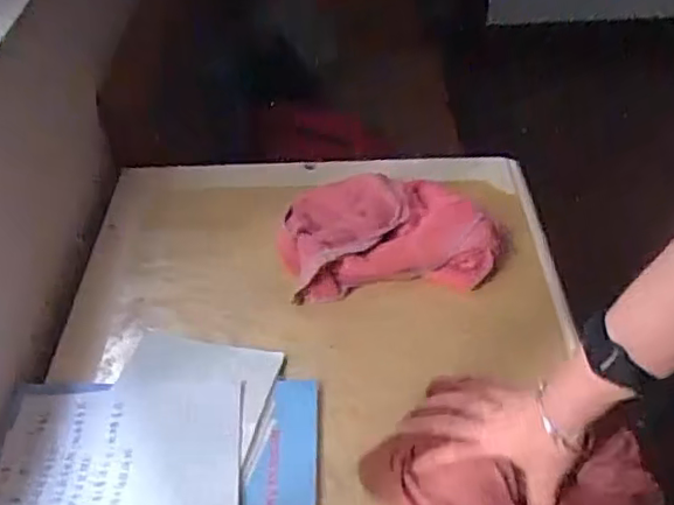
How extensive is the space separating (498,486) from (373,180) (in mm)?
423

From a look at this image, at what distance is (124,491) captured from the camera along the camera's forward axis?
1.819 ft

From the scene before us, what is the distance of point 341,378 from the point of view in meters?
0.670

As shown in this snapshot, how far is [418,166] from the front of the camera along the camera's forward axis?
926 millimetres

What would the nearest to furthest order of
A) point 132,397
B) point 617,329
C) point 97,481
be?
1. point 617,329
2. point 97,481
3. point 132,397

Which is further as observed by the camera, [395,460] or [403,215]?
[403,215]

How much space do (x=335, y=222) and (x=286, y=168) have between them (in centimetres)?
18.0

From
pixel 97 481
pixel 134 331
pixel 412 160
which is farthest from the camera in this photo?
pixel 412 160

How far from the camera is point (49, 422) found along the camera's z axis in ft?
1.983

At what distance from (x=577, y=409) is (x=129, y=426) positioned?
1.223ft

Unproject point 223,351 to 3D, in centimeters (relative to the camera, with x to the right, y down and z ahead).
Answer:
(-11.2, 9.7, 68.0)

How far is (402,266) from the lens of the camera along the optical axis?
0.757 metres

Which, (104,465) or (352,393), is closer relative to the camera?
(104,465)

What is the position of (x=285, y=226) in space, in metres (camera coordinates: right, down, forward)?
(-0.059, -0.029, 0.794)

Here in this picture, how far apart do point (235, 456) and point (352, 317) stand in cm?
21.0

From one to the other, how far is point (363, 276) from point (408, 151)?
233 millimetres

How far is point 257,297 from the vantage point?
746mm

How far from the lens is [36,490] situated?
550 millimetres

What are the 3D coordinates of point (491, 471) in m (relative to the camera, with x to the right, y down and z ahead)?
(0.121, 0.173, 0.553)

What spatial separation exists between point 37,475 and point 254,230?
368mm

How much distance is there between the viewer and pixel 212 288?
76.0 cm

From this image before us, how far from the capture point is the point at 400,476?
568 millimetres

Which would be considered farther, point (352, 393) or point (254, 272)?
point (254, 272)
